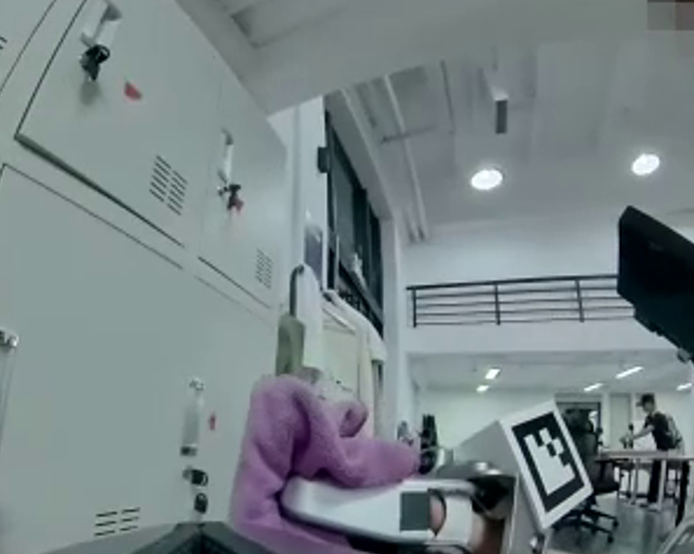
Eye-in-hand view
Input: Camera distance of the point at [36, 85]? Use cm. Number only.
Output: 25.3
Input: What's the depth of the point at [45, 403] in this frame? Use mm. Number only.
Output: 217
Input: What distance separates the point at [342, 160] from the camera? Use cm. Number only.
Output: 492.1
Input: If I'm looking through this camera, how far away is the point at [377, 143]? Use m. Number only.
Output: 5.164
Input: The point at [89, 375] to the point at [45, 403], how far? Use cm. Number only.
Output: 5.8
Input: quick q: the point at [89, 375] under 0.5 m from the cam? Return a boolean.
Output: true
